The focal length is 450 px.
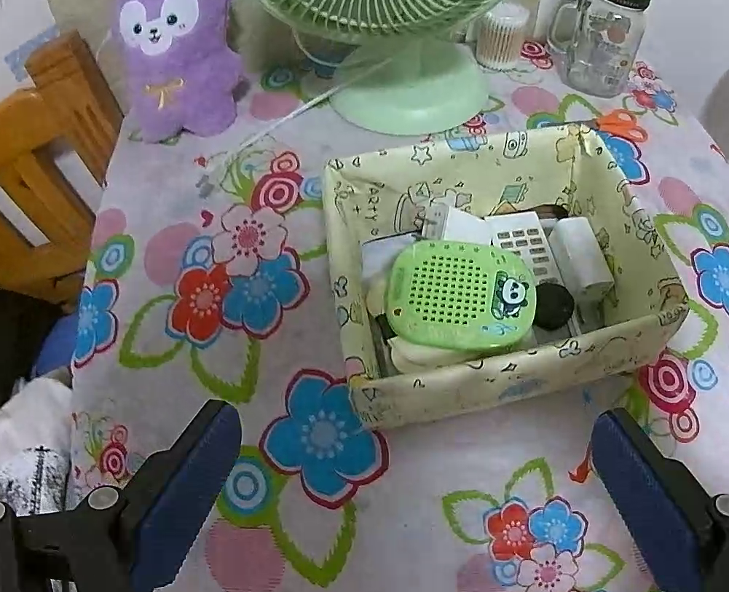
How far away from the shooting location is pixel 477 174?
0.973ft

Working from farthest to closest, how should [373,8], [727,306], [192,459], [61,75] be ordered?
[61,75] → [727,306] → [373,8] → [192,459]

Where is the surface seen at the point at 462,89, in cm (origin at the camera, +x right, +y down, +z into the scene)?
(9.9, -21.6, 42.6)

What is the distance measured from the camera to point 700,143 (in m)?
0.396

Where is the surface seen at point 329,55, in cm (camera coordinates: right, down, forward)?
(-5.0, -29.7, 49.8)

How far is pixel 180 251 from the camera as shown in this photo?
37.8 cm

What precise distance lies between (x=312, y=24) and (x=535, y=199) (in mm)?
224

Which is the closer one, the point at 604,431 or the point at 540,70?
the point at 604,431

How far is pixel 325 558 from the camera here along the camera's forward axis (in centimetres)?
25.5

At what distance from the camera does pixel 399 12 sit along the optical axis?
273mm

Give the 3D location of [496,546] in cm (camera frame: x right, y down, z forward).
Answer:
(8.1, 16.3, 24.7)

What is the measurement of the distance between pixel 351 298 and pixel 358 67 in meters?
0.329

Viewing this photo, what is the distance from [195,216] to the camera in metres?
0.395

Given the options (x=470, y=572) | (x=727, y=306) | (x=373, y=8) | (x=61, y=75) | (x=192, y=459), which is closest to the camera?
(x=192, y=459)

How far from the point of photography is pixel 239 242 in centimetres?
37.5

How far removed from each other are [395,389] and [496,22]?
42.3 centimetres

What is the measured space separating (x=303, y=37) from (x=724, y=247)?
524mm

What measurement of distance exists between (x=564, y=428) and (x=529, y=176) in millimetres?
183

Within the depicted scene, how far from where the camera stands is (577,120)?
0.418 metres

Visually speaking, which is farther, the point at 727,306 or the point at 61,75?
the point at 61,75

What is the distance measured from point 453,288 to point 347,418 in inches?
4.48

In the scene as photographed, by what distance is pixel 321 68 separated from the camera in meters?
0.487
